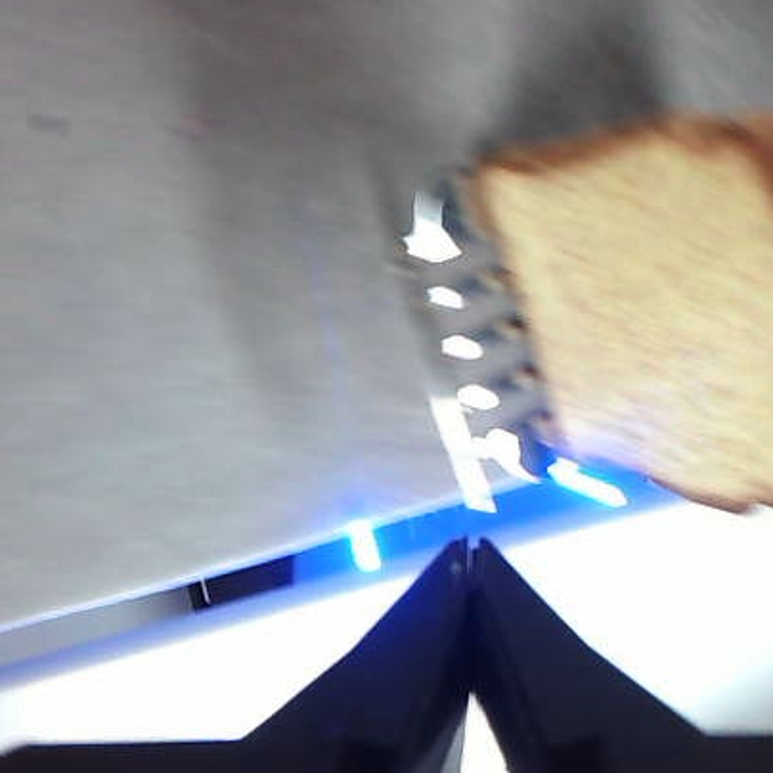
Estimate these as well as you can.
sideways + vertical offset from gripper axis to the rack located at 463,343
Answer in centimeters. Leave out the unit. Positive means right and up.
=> -0.2, -2.1
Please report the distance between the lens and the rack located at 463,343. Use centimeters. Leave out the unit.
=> 31.2
